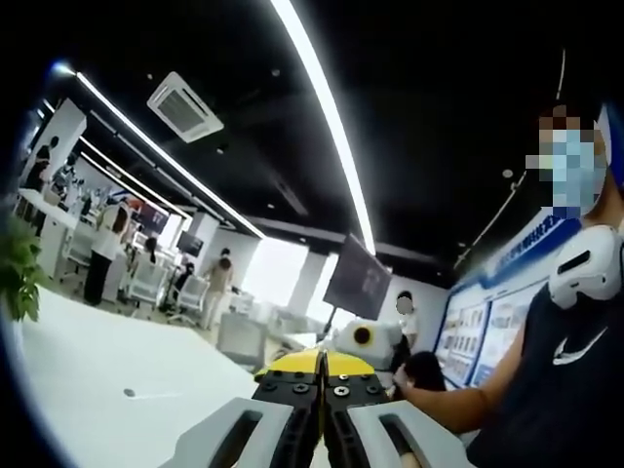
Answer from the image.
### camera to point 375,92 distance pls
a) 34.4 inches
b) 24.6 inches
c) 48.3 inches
c

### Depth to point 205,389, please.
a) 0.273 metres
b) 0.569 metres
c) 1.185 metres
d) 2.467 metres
b

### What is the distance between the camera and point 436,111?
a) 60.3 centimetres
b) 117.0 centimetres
b

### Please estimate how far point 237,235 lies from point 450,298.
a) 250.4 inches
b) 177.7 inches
a

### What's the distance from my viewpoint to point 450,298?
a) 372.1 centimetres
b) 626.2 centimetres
a

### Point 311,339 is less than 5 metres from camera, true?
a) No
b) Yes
b

